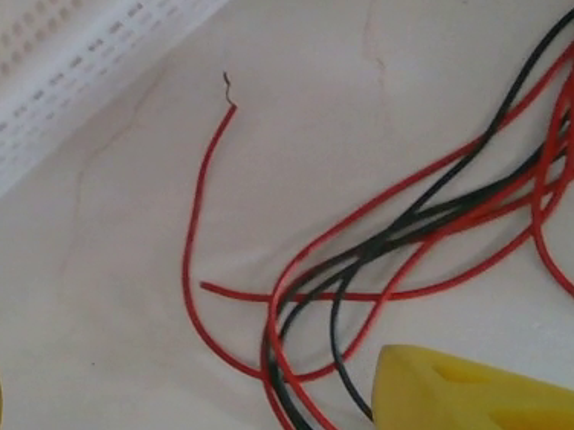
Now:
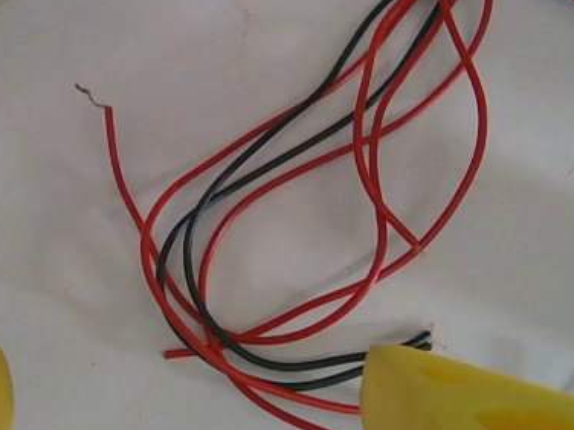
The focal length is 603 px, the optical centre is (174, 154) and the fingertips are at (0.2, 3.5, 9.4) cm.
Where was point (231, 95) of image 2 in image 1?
[378, 148]
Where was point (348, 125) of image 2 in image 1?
[528, 169]
